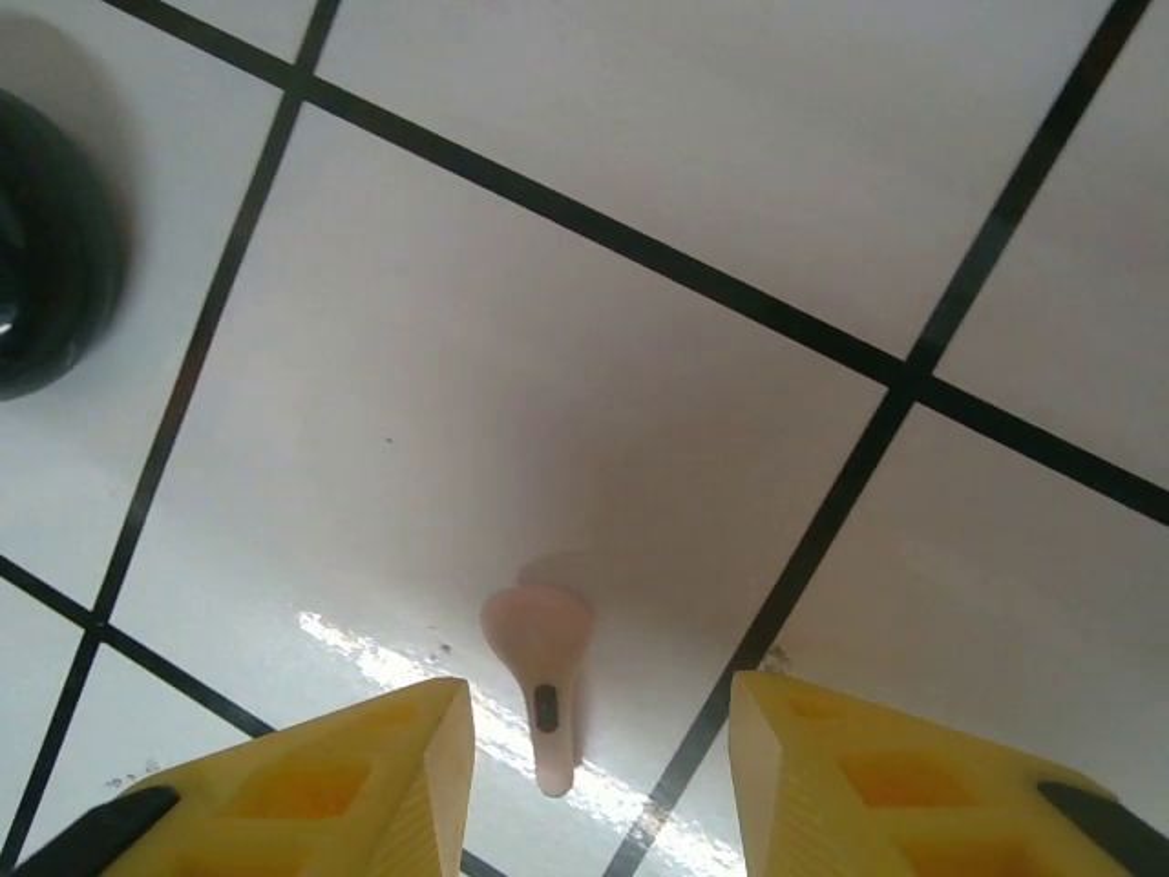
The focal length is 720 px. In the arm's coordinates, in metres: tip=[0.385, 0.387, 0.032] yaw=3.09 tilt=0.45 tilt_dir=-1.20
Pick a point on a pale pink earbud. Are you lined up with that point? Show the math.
Pale pink earbud: pixel (537, 655)
Where the gripper would land: (620, 668)
Gap right in the picture ≈ -0.010 m
Gap up in the picture ≈ 0.003 m
Picture right, in the arm's axes = (cos(yaw), sin(yaw)) = (cos(3.09), sin(3.09)) = (-0.999, 0.052)
Picture up, in the arm's axes = (-sin(yaw), cos(yaw)) = (-0.052, -0.999)
Move = gap right × picture right + gap up × picture up = -0.010 × (-0.999, 0.052) + 0.003 × (-0.052, -0.999) = (0.010, -0.004) m
New position = tip + move = (0.385, 0.387) + (0.010, -0.004) = (0.395, 0.383) m
Length of the move = √(0.010² + (-0.004)²) = 0.011 m
Lined up (within 0.02 m)? 0.011 < 0.02, so yes
